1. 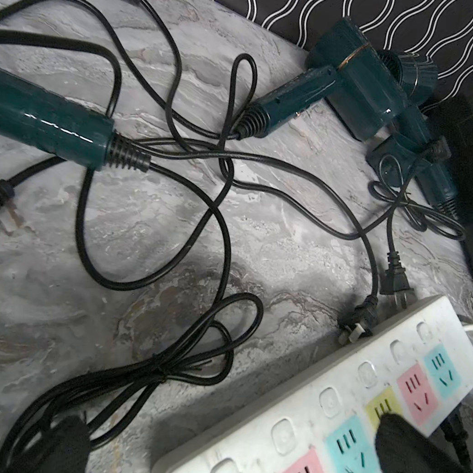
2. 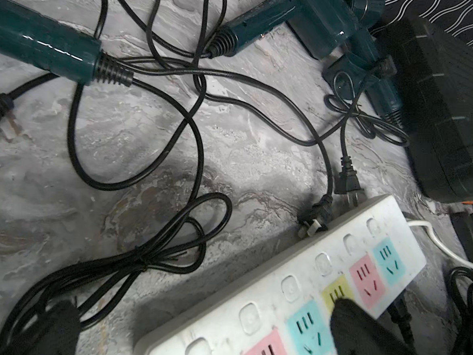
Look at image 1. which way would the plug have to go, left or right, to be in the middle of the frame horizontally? left
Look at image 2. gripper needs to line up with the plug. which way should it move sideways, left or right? right
